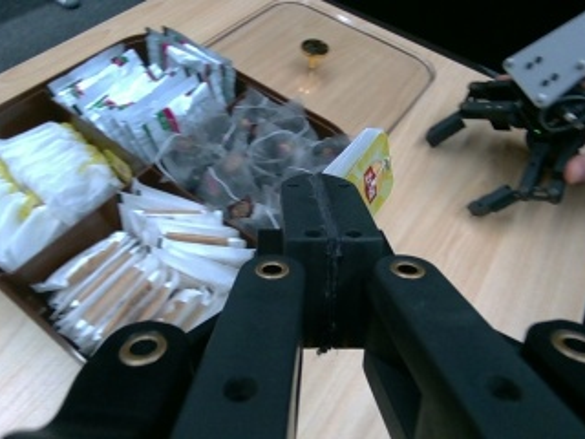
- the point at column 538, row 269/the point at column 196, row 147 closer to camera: The point at column 196, row 147
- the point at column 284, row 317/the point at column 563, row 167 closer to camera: The point at column 284, row 317
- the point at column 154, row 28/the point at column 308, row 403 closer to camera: The point at column 308, row 403
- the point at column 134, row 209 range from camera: 0.287 m
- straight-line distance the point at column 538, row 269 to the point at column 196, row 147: 0.313 m
